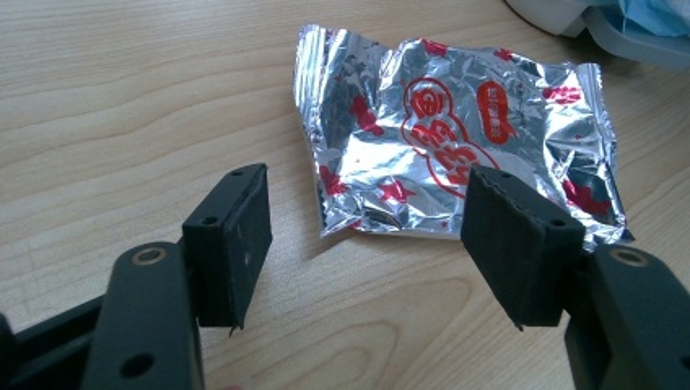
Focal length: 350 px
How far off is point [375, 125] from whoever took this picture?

about 15.8 cm

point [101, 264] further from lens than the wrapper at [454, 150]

nope

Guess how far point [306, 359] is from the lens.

about 11.2 cm

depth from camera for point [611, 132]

about 16.7 cm

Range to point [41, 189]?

about 11.8 cm

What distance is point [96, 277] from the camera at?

about 10.9 cm

